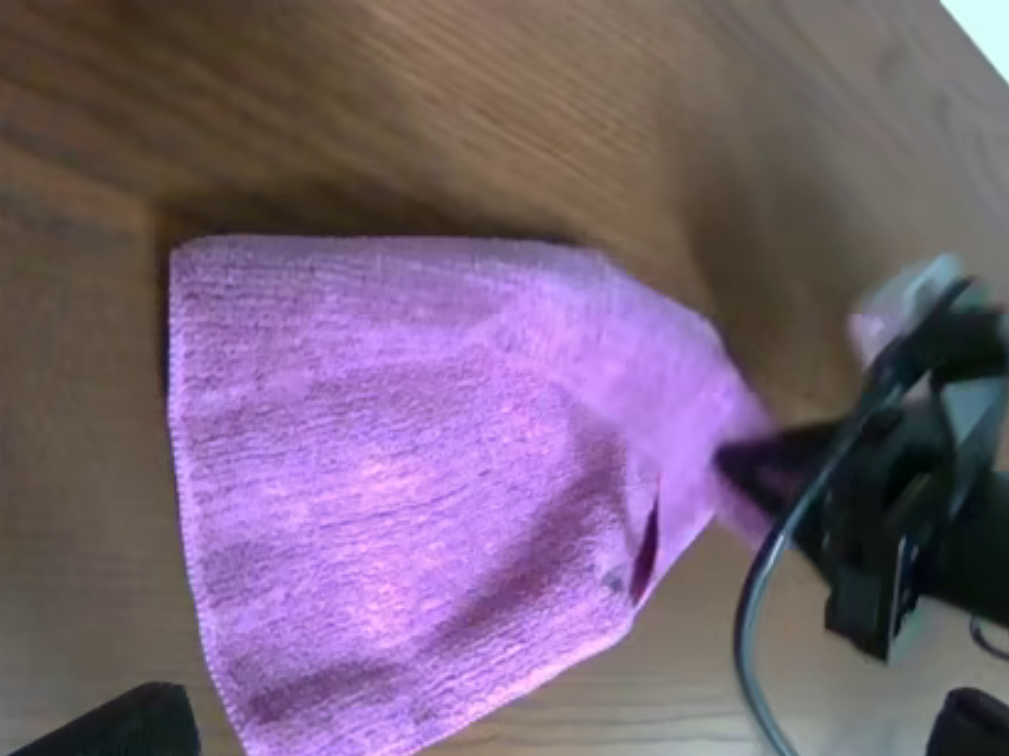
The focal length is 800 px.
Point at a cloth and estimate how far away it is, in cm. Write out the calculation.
Position in the image: (457, 406)
Edges: (448, 238), (501, 704)
Size in pixels = √((501 − 448)² + (704 − 238)²) = 469 px
Actual size ≈ 17.7 cm
Distance from the camera = focal length × actual size ÷ size in pixels = 800 × 17.7 ÷ 469 = 30.2 cm
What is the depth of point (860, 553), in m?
0.27
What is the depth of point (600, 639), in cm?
34.1
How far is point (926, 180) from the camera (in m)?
0.59
